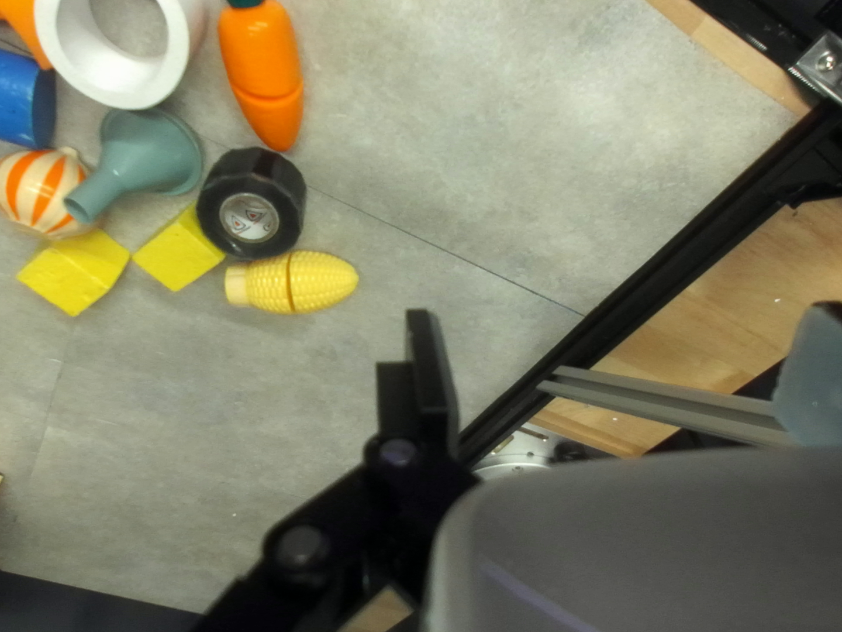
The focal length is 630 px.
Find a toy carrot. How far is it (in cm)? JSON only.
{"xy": [265, 71], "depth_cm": 27.9}
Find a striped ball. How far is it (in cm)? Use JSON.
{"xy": [37, 191], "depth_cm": 30.9}
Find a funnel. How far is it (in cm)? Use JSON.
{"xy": [142, 158], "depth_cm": 32.0}
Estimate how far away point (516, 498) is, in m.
0.08
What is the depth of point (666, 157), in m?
0.34
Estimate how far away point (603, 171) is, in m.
0.34
